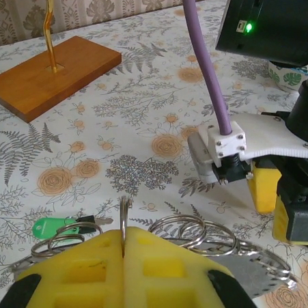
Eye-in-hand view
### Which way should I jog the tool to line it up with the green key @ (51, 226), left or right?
left

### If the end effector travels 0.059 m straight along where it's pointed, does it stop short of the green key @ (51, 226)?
yes

